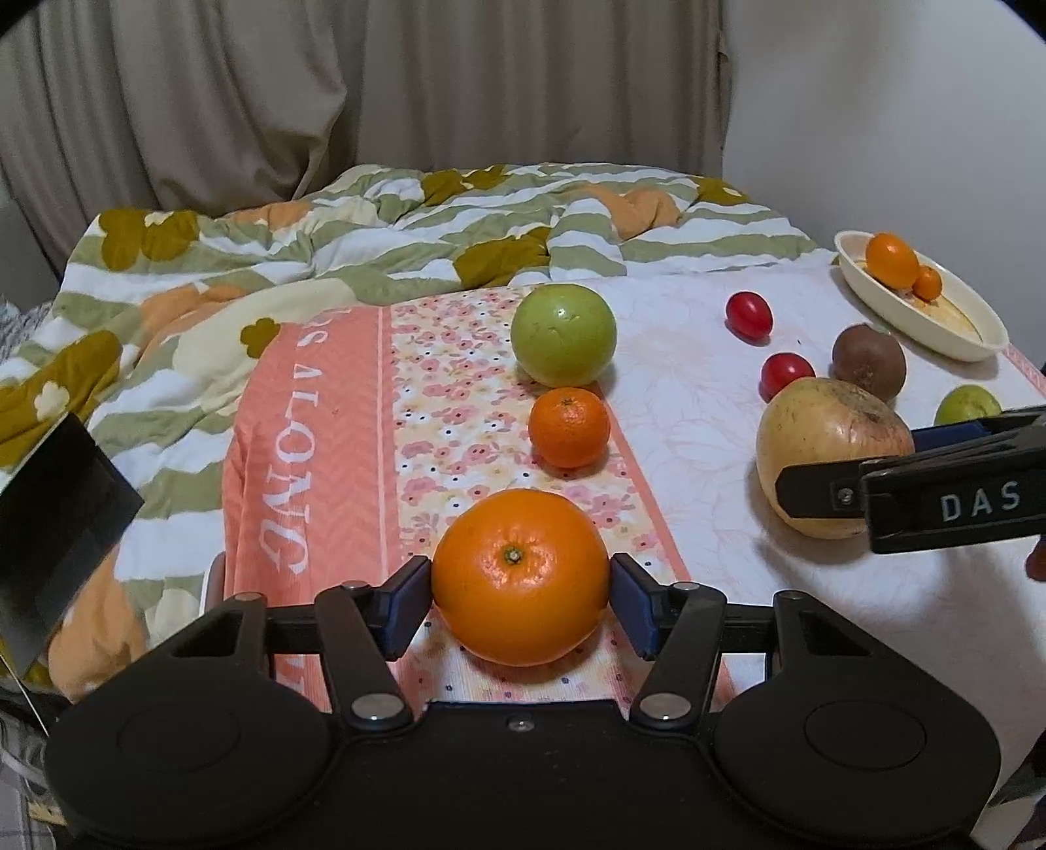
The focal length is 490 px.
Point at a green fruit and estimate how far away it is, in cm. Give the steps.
Pixel: (564, 329)
Edges: (510, 335), (616, 335)
Size in pixels = 616 - 510 = 106 px
Actual size ≈ 5.3 cm
Distance from the camera = focal length · actual size / size in pixels = 490 · 5.3 / 106 = 24.5 cm
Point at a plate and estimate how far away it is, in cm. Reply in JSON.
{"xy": [891, 305], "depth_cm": 29.1}
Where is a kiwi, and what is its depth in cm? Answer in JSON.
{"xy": [869, 361], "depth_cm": 23.1}
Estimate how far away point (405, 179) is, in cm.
101.2
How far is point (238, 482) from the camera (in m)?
0.189
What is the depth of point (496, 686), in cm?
15.5
